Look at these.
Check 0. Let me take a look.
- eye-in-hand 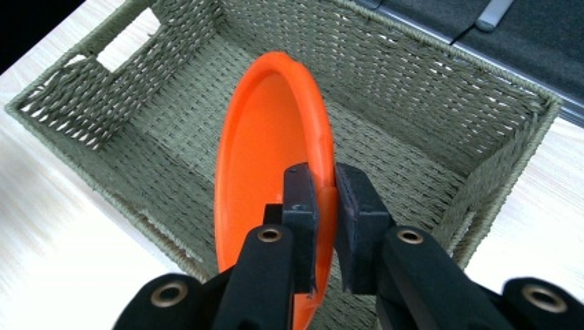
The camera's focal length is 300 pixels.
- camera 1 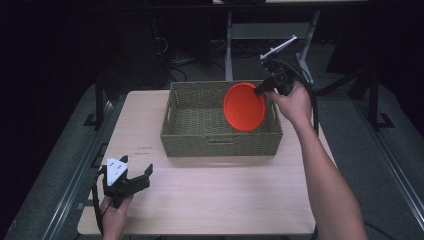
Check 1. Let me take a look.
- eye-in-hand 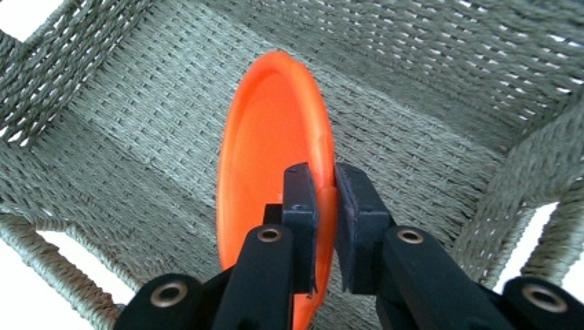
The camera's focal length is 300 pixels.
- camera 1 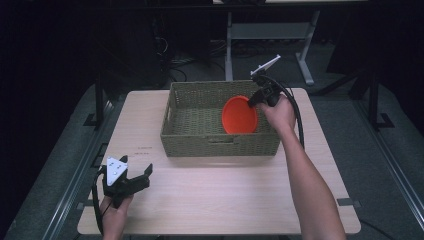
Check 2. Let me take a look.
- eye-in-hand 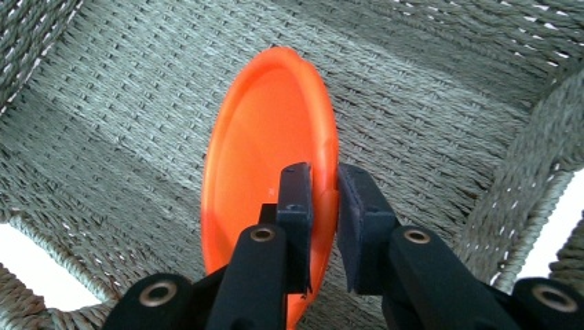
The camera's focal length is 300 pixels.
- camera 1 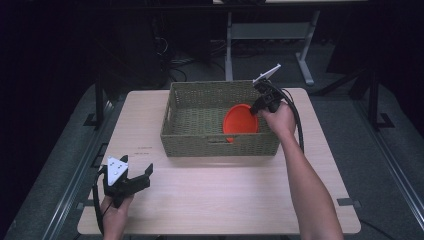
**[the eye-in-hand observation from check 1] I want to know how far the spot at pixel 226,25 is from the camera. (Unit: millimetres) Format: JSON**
{"answer_mm": 305}

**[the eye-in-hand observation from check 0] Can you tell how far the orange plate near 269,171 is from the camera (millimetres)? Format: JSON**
{"answer_mm": 201}

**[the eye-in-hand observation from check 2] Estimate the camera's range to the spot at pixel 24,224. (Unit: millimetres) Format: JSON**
{"answer_mm": 170}

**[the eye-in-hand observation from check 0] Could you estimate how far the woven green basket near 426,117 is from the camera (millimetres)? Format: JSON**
{"answer_mm": 324}

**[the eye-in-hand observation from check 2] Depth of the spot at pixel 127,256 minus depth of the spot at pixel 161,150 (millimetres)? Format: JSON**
{"answer_mm": -39}

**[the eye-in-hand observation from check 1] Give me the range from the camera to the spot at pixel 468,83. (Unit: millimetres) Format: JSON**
{"answer_mm": 233}

